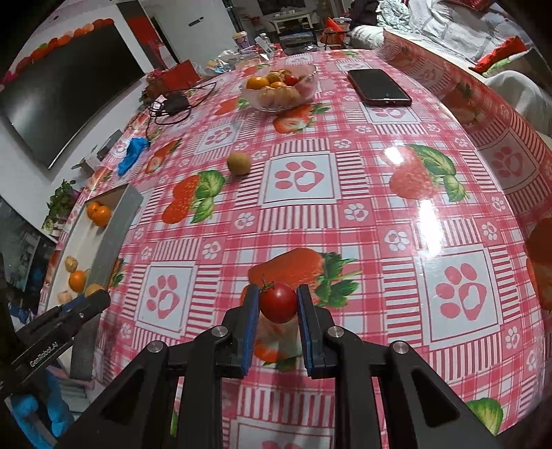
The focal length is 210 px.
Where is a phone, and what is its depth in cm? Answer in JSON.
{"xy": [376, 88], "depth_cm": 24.3}
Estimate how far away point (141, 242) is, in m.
0.22
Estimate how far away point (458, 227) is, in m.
0.13
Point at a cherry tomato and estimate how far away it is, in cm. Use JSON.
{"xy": [290, 80], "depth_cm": 26.6}
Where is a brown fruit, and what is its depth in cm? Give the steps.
Position in the image: (238, 162)
Edges: (226, 161), (250, 166)
Span in pixels = √((250 − 226)² + (166 − 161)²) = 25 px
True span ≈ 2.6 cm
Distance = focal length × true span / span in pixels = 210 × 2.6 / 25 = 21.8 cm
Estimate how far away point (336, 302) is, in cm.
13.2
